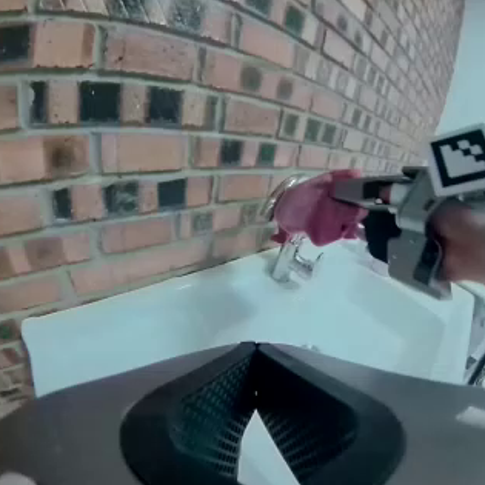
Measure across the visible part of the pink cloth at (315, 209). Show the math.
Real span: about 8.6 cm
Opposite edges: (309, 180), (324, 243)
Span in the image = sqrt((324 - 309)^2 + (243 - 180)^2) = 65 px
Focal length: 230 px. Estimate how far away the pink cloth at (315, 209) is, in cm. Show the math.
Distance from the camera = focal length * real span / span in the image = 230 * 8.6 / 65 = 30.4 cm
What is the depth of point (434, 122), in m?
1.069
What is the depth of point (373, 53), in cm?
44.2
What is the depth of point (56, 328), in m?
0.266
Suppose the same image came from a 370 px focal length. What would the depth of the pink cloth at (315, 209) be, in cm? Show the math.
Distance from the camera = focal length * real span / span in the image = 370 * 8.6 / 65 = 49.0 cm
